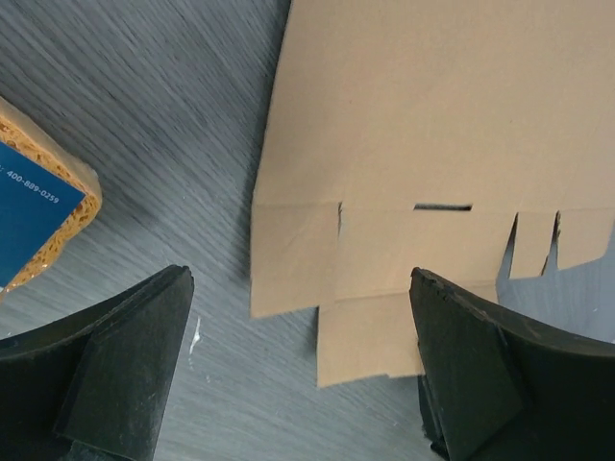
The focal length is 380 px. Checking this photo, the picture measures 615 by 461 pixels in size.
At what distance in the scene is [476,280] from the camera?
0.31m

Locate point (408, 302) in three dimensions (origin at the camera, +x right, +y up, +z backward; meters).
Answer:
(0.073, -0.050, -0.274)

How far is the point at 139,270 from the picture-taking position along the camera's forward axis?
171 mm

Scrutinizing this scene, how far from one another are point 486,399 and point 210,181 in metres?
0.14

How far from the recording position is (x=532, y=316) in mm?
454

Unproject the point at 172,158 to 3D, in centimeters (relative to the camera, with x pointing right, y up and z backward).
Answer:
(-5.7, 3.1, -15.8)

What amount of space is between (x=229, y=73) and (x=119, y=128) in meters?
0.05

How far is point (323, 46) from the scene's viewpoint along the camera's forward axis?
6.76 inches

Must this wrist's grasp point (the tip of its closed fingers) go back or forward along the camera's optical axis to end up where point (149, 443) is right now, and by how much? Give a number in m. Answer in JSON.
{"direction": "back", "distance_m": 0.039}

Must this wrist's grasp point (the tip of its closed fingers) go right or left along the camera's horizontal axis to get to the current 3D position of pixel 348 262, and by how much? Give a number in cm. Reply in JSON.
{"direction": "right", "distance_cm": 2.8}

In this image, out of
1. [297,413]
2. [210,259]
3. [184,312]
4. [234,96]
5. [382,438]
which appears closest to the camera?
[184,312]

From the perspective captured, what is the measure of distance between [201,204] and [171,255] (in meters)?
0.03

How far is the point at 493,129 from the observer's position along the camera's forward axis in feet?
0.85

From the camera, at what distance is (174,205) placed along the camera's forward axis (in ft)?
0.55

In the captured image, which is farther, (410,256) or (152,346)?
(410,256)

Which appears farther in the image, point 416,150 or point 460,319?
point 416,150

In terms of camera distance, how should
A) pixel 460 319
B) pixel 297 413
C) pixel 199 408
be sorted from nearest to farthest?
pixel 460 319 → pixel 199 408 → pixel 297 413

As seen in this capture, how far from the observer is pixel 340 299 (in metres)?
0.24

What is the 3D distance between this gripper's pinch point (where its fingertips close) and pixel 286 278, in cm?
4.8

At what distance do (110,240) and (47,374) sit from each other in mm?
102

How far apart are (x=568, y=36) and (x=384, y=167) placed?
173 mm

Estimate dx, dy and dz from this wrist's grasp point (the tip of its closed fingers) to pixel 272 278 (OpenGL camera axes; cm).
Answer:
(-1.5, -0.5, -4.3)

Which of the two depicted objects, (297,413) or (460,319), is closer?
(460,319)

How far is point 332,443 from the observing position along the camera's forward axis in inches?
12.94

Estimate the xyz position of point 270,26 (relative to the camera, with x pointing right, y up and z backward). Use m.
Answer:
(-0.016, 0.086, -0.156)

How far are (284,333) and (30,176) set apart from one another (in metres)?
0.17

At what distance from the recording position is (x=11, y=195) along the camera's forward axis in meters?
0.10
